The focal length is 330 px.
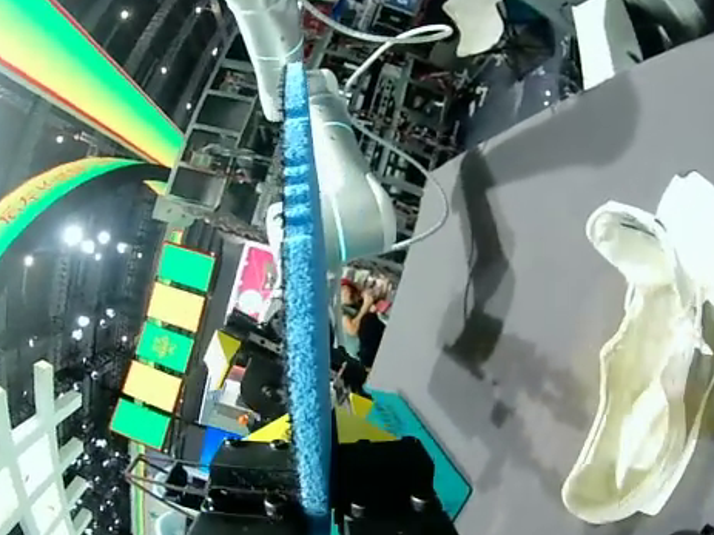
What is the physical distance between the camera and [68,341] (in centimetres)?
404.4

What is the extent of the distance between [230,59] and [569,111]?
2562mm

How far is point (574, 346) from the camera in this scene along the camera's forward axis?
0.313 metres

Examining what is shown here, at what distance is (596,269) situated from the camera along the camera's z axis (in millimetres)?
312

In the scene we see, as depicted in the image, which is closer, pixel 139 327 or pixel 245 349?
pixel 245 349

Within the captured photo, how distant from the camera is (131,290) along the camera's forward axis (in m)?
5.848

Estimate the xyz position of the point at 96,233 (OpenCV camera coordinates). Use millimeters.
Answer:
(-4552, -697, 4389)

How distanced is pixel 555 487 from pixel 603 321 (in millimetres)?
189

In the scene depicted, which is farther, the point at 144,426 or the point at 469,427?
the point at 144,426

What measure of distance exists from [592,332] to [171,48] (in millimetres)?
6439

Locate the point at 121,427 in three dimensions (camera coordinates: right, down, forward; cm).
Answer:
(-528.4, 353.9, 525.7)

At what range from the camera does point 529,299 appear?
42.0 cm

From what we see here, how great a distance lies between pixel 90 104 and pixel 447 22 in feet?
15.725

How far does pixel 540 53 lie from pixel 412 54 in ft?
3.786

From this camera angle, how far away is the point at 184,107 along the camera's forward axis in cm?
481.4

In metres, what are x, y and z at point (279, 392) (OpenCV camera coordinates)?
(-0.073, 0.119, 0.291)

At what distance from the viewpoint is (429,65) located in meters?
2.487

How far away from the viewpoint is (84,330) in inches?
175.92

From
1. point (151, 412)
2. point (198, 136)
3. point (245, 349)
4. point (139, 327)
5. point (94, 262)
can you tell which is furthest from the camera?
point (139, 327)

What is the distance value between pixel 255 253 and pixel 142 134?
131.22 inches

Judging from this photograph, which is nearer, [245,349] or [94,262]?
[245,349]

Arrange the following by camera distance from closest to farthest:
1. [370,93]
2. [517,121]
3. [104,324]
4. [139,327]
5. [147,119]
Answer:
[517,121], [370,93], [147,119], [104,324], [139,327]

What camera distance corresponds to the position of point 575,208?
1.200 feet
